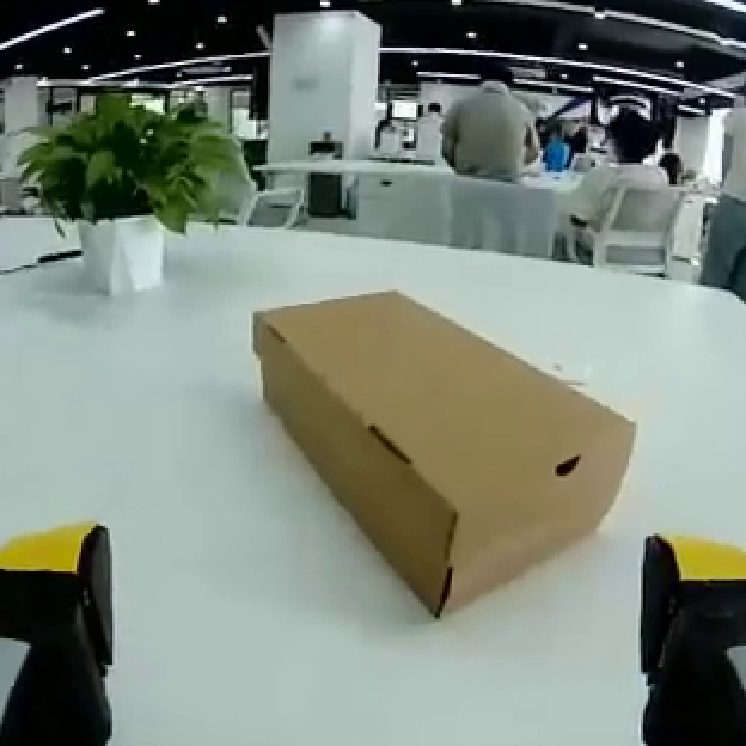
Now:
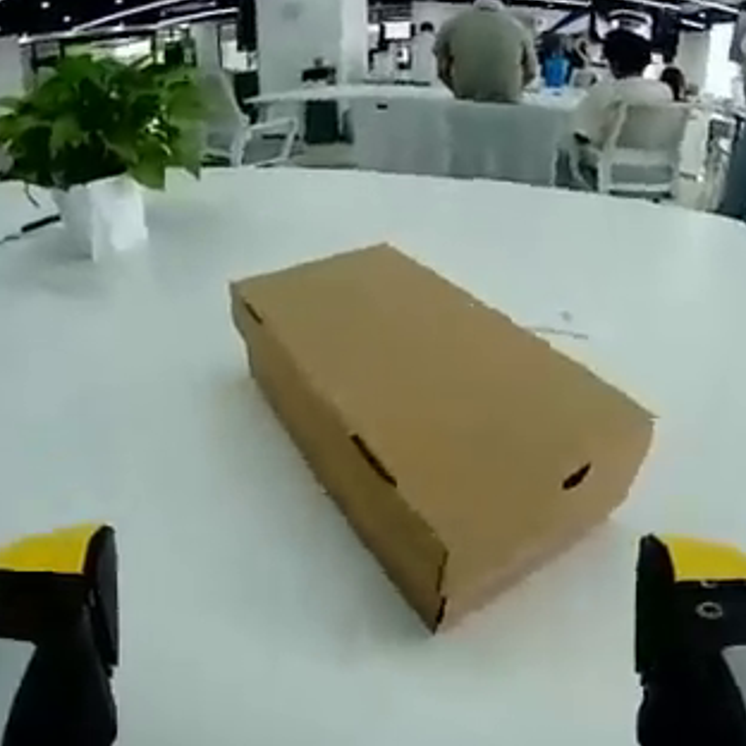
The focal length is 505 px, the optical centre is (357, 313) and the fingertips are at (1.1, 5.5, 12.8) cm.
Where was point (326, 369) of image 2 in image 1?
[343, 374]
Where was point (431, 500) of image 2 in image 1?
[442, 472]
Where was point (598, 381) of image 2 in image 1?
[582, 396]
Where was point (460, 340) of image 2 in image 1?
[462, 362]
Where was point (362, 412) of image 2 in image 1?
[377, 408]
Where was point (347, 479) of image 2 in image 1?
[358, 475]
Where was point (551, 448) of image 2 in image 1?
[544, 442]
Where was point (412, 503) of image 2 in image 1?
[424, 476]
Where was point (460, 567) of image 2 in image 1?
[470, 533]
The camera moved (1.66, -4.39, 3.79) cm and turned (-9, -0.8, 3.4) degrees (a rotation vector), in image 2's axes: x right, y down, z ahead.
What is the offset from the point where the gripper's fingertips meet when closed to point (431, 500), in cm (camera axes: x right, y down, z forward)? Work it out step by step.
Match in image 1: (442, 472)
Lens distortion: small
With the camera's turn undone = (442, 472) rotated by (9, 0.8, -3.4) degrees = (453, 383)
Parallax in y = 383 - 500 = -117 px
Pixels from centre = 383 - 313 = 70 px
Depth = (focal length * move down - pixels from centre * move ahead) / parallax = (505 * (-4.39) - 70 * 3.79) / (-117) = (-2216.95 - 265.3) / (-117) = -2482.25 / (-117) = 21.2 cm
Right of the camera: about 3.3 cm
Down from the camera: about 8.3 cm
From the fingertips = (right, down, depth) - fingertips = (3.3, 8.3, 21.2) - (1.1, 5.5, 12.8) = (2.2, 2.8, 8.4) cm
Would closing now pinch that exact spot? no
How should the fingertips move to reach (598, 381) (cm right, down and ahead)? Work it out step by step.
Match in image 1: (582, 396)
Lens distortion: large, but it mostly cancels out here
With the camera's turn undone = (582, 396) rotated by (9, 0.8, -3.4) degrees = (590, 303)
Parallax in y = 303 - 381 = -78 px
Pixels from centre = 303 - 313 = -10 px
Depth = (focal length * move down - pixels from centre * move ahead) / parallax = (505 * (-4.39) - (-10) * 3.79) / (-78) = (-2216.95 - (-37.9)) / (-78) = -2179.05 / (-78) = 27.9 cm
Right of the camera: about 14.6 cm
Down from the camera: about 4.1 cm
From the fingertips = (right, down, depth) - fingertips = (14.6, 4.1, 27.9) - (1.1, 5.5, 12.8) = (13.5, -1.4, 15.1) cm
Would closing now pinch that exact spot? no
